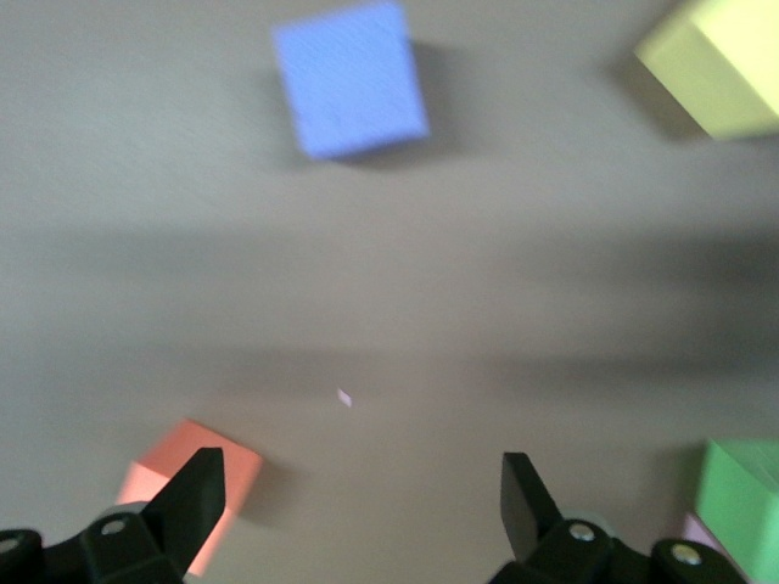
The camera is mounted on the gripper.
Q1. Of the purple block at pixel [351, 79] and the yellow block at pixel [718, 62], how many sit further left in the photo than the yellow block at pixel [718, 62]: one or none?
A1. one

Q2. Compared with the orange block at pixel [237, 467], does the purple block at pixel [351, 79] have more room between it and the photo's bottom edge?
A2. yes

Q3. If the image's left-right axis were kept as is, which side of the purple block at pixel [351, 79] would the green block at pixel [743, 499] be on: right or left?
A3. right

Q4. Trimming the image from the top edge downward, which of the purple block at pixel [351, 79] or the orange block at pixel [237, 467] stays visible longer?
A4. the orange block

Q5. After a horizontal flip (left swapped with right), which half of the image would the yellow block at pixel [718, 62] be in, left or right?
A5. left

Q6. Does the orange block at pixel [237, 467] fall inside the right half of the frame?
A6. no

